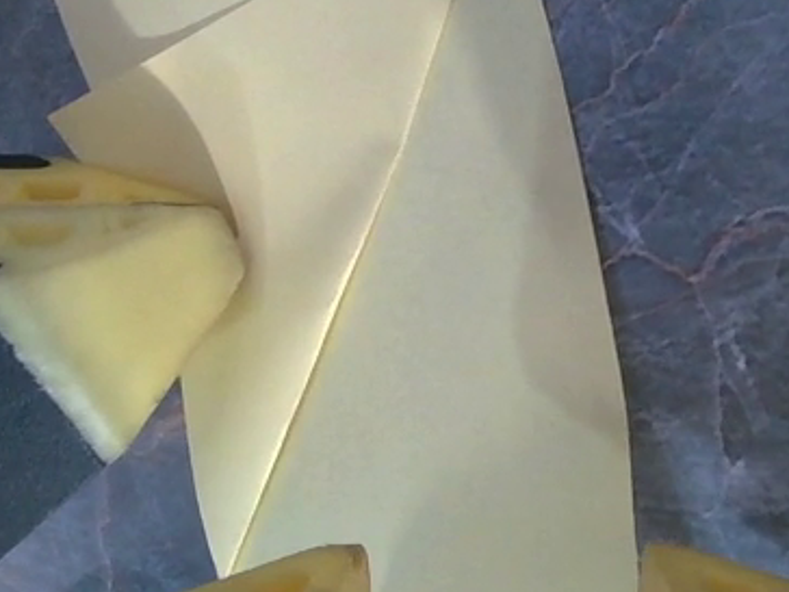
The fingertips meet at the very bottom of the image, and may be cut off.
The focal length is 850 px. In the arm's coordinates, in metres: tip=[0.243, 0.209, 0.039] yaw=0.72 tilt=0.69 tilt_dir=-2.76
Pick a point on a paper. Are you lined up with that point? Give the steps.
Paper: at (404, 393)
Spot straight below the gripper: (619, 500)
Error right in the image ≈ -0.038 m
Error up in the image ≈ 0.005 m
Image right, in the arm's axes = (cos(yaw), sin(yaw)) = (cos(0.72), sin(0.72)) = (0.752, 0.659)
Image up, in the arm's axes = (-sin(yaw), cos(yaw)) = (-0.659, 0.752)
Move = error right × image right + error up × image up = -0.038 × (0.752, 0.659) + 0.005 × (-0.659, 0.752) = (-0.032, -0.021) m
Goal = tip + move = (0.243, 0.209) + (-0.032, -0.021) = (0.211, 0.188) m
Distance to move = √((-0.032)² + (-0.021)²) = 0.038 m
Lined up (within 0.02 m)? 0.038 ≥ 0.02, so no
